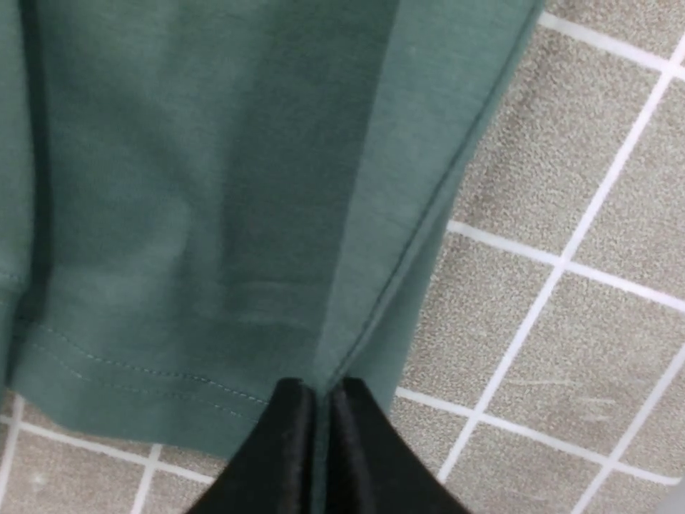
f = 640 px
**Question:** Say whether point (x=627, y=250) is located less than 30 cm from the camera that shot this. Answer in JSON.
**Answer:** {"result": true}

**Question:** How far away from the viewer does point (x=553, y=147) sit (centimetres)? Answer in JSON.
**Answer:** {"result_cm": 14.9}

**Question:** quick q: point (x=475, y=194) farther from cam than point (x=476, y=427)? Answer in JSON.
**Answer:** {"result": false}

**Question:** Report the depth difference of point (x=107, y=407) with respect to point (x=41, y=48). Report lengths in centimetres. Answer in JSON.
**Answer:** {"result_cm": 2.8}

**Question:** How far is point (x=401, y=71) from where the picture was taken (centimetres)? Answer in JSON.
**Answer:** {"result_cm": 12.9}

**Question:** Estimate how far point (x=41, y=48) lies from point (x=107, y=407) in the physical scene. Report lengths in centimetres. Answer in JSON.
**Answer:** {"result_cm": 8.9}

